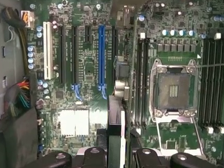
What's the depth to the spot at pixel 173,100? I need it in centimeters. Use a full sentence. Looking through the camera, the spot at pixel 173,100 is about 32.8 cm away.
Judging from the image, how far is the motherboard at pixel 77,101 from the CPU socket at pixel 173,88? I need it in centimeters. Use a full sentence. Measured in 3D, the distance from the motherboard at pixel 77,101 to the CPU socket at pixel 173,88 is 15.4 cm.
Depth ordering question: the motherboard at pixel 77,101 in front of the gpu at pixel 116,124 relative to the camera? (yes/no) No
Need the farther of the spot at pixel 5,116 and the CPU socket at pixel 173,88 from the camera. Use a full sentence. Of the spot at pixel 5,116 and the CPU socket at pixel 173,88, the one farther from the camera is the CPU socket at pixel 173,88.
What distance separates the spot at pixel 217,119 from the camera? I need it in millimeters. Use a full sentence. In camera coordinates, the spot at pixel 217,119 has a depth of 335 mm.
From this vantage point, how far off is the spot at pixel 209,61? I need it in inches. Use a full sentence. The range from the camera to the spot at pixel 209,61 is 12.5 in.
